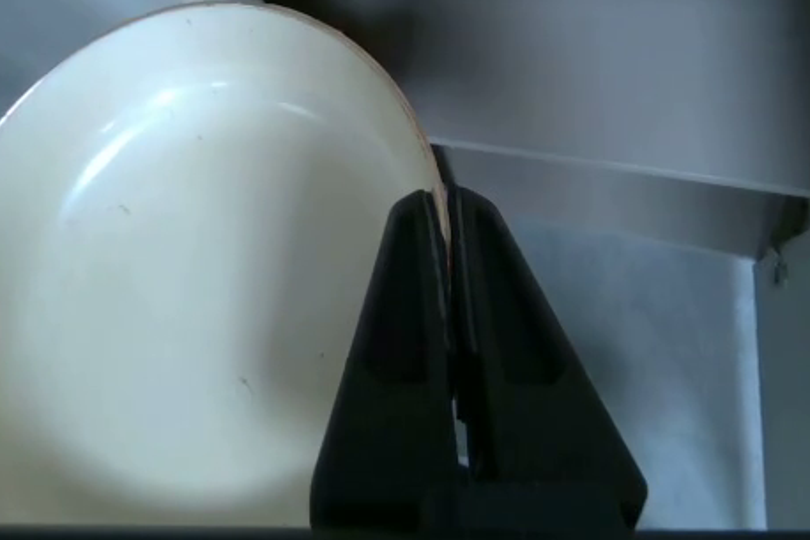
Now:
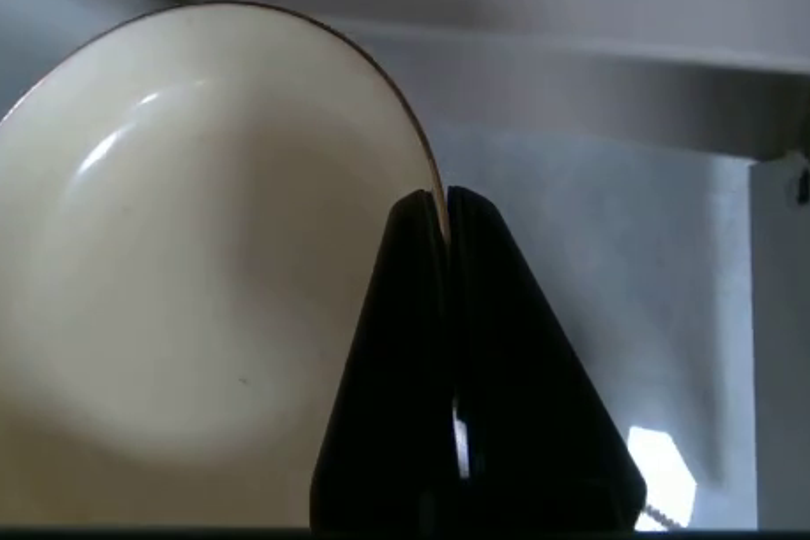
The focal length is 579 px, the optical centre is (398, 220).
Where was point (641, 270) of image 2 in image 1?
[677, 348]
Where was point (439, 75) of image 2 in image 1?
[524, 187]
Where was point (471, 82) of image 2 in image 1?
[547, 193]
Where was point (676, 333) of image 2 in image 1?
[706, 402]
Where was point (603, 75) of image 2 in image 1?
[643, 194]
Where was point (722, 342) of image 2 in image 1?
[745, 413]
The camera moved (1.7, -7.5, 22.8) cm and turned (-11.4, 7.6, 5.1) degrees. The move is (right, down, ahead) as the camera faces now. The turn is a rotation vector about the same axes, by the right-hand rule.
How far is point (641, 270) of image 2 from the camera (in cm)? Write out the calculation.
Match in image 1: (677, 348)
Lens distortion: small
Without the rotation = (677, 348) rotated by (11.4, -7.6, -5.1) degrees = (588, 207)
Shift in y = 207 - 270 = -63 px
Pixels from centre = 207 - 220 = -13 px
Depth = (focal length * move down - pixels from centre * move ahead) / shift = (579 * (-7.5) - (-13) * 22.8) / (-63) = (-4342.5 - (-296.4)) / (-63) = -4046.1 / (-63) = 64.2 cm
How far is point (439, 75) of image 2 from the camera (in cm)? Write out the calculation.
Match in image 1: (524, 187)
Lens distortion: small
Without the rotation = (524, 187) rotated by (11.4, -7.6, -5.1) degrees = (439, 62)
Shift in y = 62 - 75 = -13 px
Pixels from centre = 62 - 220 = -158 px
Depth = (focal length * move down - pixels from centre * move ahead) / shift = (579 * (-7.5) - (-158) * 22.8) / (-13) = (-4342.5 - (-3602.4)) / (-13) = -740.1 / (-13) = 56.9 cm
